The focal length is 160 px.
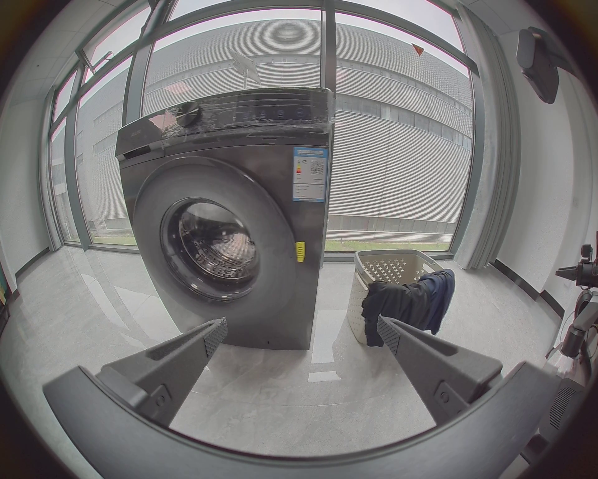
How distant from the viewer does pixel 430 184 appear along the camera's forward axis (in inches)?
42.23

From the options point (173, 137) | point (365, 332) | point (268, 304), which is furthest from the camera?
point (365, 332)

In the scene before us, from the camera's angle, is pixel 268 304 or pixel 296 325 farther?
pixel 296 325

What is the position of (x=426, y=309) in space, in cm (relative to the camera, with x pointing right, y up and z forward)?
(44.8, -24.8, 44.9)

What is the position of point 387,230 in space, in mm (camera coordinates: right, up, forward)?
(731, 74, 1234)

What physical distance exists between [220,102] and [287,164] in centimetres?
19.5

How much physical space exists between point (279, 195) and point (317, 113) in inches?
7.01

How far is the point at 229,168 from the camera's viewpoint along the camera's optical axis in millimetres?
269

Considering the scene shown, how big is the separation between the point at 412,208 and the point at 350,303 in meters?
1.00

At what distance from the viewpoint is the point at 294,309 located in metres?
0.47

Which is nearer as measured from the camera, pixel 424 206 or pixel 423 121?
pixel 423 121

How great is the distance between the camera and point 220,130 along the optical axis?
0.866 ft

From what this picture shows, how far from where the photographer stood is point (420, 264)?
664mm

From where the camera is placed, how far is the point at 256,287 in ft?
1.32

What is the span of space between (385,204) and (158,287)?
1430 millimetres

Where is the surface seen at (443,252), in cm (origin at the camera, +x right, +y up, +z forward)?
(147.8, -13.5, 131.2)

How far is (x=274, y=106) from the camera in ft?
0.82

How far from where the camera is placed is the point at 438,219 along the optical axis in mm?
1205

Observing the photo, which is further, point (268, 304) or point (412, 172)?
point (412, 172)

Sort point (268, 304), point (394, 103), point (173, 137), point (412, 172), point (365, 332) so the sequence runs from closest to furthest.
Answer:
point (173, 137), point (268, 304), point (365, 332), point (394, 103), point (412, 172)

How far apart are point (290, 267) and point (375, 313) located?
1.085 feet

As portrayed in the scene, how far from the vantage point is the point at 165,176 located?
281 millimetres

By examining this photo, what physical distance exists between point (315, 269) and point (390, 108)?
1.25 m
